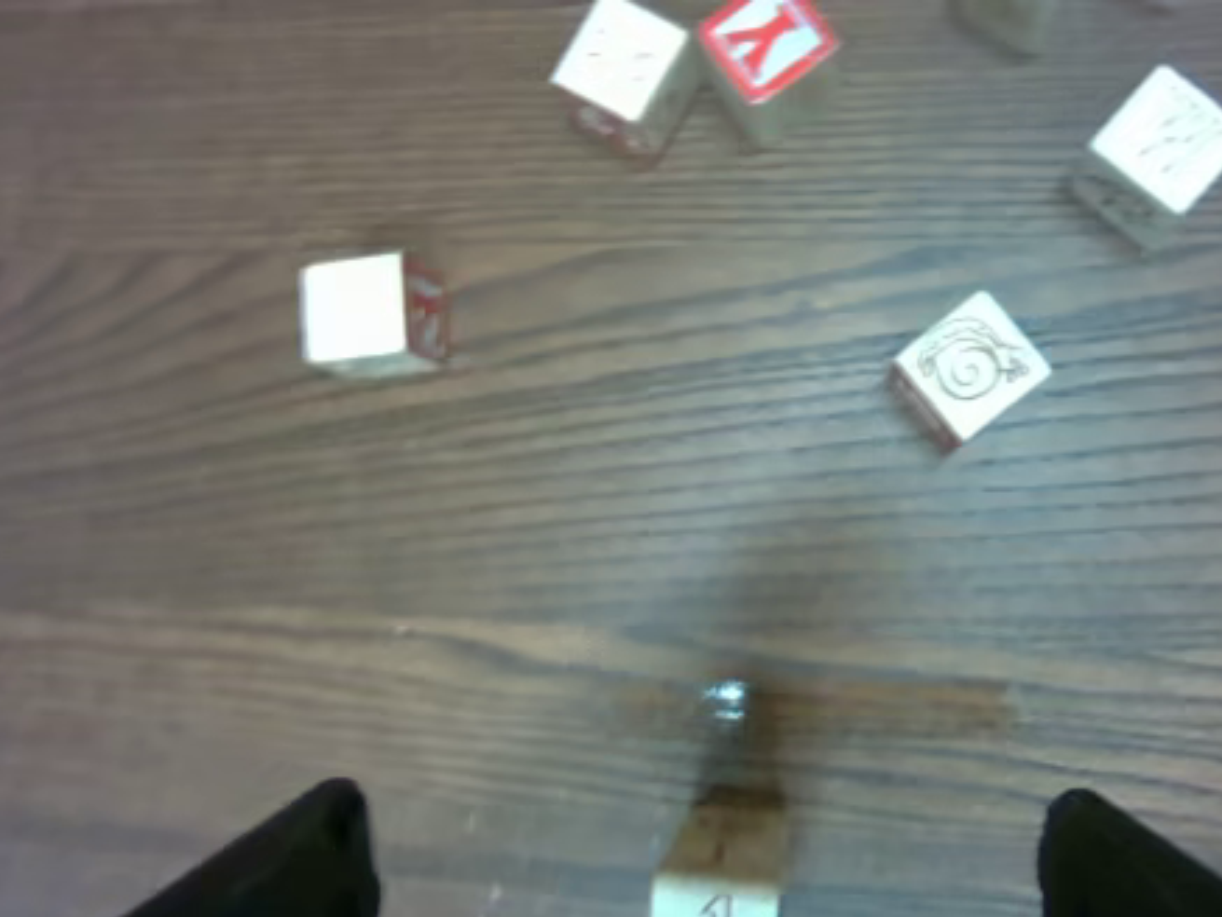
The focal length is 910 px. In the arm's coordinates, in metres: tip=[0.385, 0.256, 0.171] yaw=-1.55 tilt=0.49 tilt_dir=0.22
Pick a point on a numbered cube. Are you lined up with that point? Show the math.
Numbered cube: at (1170, 141)
Where the gripper would land: (794, 645)
Error right in the picture ≈ 0.099 m
Error up in the picture ≈ 0.135 m
Picture right, in the arm's axes = (cos(yaw), sin(yaw)) = (cos(-1.55), sin(-1.55)) = (0.021, -1.000)
Picture up, in the arm's axes = (-sin(yaw), cos(yaw)) = (1.000, 0.021)
Move = error right × picture right + error up × picture up = 0.099 × (0.021, -1.000) + 0.135 × (1.000, 0.021) = (0.137, -0.096) m
Target = tip + move = (0.385, 0.256) + (0.137, -0.096) = (0.522, 0.160) m
Length of the move = √(0.137² + (-0.096)²) = 0.167 m
Lined up (within 0.02 m)? 0.167 ≥ 0.02, so no
